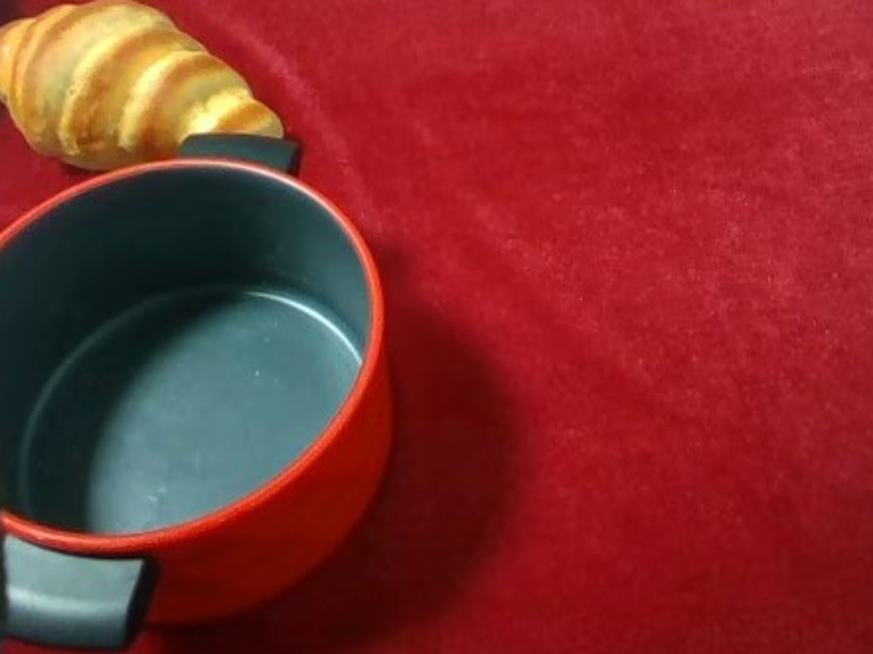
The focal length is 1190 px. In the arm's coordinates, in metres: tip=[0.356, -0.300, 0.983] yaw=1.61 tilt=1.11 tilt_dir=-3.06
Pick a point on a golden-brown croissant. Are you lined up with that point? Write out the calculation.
Golden-brown croissant: at (123, 85)
Going straight down, the gripper lands: below the picture
Gap right in the picture: about -0.120 m
Gap up in the picture: about 0.255 m
Picture right, in the arm's axes = (cos(yaw), sin(yaw)) = (cos(1.61), sin(1.61)) = (-0.039, 0.999)
Picture up, in the arm's axes = (-sin(yaw), cos(yaw)) = (-0.999, -0.039)
Move = gap right * picture right + gap up * picture up = -0.120 * (-0.039, 0.999) + 0.255 * (-0.999, -0.039) = (-0.250, -0.130) m
Goal = tip + move = (0.356, -0.300) + (-0.250, -0.130) = (0.106, -0.430) m
Length of the move = sqrt((-0.250)^2 + (-0.130)^2) = 0.282 m
Lined up (within 0.02 m)? 0.282 >= 0.02, so no
